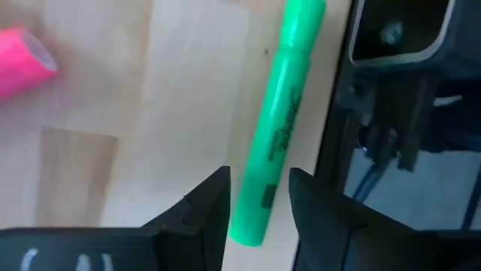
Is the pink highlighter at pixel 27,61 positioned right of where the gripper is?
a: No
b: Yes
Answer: a
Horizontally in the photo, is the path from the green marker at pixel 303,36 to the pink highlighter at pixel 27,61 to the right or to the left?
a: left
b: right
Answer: a
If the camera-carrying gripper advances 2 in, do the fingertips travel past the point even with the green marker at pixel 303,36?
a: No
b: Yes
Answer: b
